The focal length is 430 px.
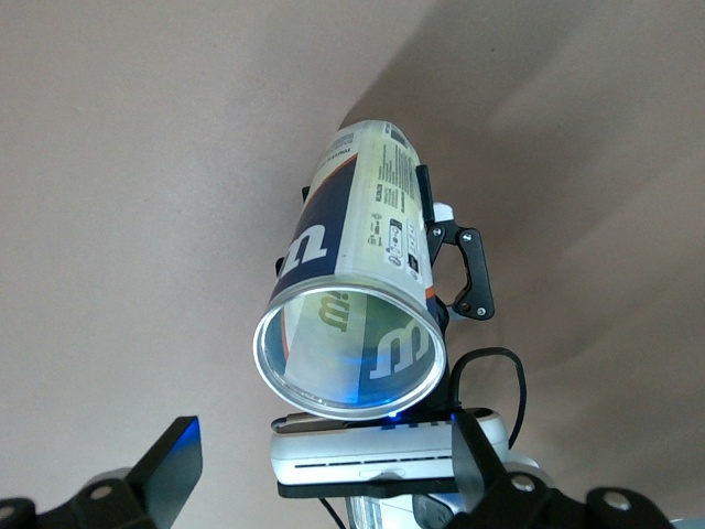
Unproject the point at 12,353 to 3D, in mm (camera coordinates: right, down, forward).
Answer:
(-422, 107, 521)

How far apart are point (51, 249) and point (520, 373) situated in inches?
18.93

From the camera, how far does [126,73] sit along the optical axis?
30.8 centimetres

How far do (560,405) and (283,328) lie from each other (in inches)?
17.51

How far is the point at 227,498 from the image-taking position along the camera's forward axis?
27.88 inches

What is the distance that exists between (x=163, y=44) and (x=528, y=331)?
411 millimetres

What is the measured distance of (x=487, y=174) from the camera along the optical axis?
0.339m

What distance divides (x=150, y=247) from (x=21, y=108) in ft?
0.476

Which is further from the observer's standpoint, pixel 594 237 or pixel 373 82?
pixel 594 237

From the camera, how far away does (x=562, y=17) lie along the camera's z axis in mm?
269

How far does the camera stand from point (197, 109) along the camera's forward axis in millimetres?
322

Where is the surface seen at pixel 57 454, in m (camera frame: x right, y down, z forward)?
(-0.461, 0.292, 0.654)

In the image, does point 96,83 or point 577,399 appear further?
point 577,399

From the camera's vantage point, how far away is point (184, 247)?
15.86 inches

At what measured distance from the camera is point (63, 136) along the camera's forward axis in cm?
34.2

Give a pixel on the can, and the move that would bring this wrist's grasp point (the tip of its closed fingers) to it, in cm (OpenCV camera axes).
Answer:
(362, 255), offset (1.4, -6.4, 0.4)

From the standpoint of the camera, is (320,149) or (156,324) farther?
(156,324)

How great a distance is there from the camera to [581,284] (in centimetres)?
40.0
